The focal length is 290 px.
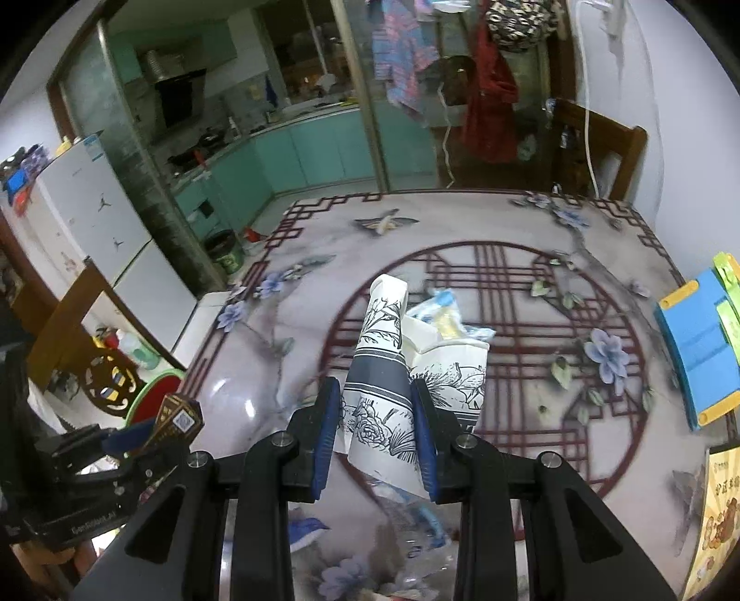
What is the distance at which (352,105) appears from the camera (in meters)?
1.97

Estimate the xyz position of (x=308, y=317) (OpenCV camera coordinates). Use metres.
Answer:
(-0.092, 0.008, 0.409)

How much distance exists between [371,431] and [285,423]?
0.24m

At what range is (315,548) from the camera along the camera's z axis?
0.665ft

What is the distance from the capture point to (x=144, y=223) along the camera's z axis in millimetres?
1397

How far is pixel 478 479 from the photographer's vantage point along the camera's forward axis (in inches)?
2.31

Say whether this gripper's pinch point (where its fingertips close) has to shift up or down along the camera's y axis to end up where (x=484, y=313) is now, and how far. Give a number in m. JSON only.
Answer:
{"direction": "up", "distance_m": 0.035}

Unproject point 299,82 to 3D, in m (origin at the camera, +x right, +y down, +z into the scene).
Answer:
(-0.745, -2.382, 2.187)

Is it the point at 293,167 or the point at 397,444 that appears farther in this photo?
the point at 293,167

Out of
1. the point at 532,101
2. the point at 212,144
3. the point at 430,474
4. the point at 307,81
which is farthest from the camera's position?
the point at 307,81

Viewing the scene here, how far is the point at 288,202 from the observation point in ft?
8.28

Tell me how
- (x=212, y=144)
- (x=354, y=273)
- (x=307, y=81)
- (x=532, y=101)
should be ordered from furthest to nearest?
(x=307, y=81)
(x=212, y=144)
(x=532, y=101)
(x=354, y=273)

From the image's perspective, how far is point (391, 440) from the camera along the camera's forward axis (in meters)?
0.10

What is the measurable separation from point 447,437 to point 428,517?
18.8 cm

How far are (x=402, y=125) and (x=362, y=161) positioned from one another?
1.57 metres

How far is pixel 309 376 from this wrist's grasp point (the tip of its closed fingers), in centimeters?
23.1

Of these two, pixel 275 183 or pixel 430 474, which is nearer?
pixel 430 474

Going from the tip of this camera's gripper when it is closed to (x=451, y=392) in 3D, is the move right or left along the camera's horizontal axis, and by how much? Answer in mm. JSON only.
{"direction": "right", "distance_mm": 35}

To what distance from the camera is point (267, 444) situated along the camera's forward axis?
73 mm

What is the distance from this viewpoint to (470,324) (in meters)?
0.34

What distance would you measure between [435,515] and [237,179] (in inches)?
104.56

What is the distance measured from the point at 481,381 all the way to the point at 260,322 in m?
0.37

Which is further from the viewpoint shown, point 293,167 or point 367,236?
point 293,167

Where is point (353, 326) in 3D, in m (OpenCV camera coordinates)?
(-0.024, 0.019, 0.382)

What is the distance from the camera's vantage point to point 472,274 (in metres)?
0.40

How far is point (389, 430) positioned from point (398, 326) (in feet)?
0.18

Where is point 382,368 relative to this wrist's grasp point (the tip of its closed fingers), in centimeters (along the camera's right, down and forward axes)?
(0.3, -1.3, -1.2)
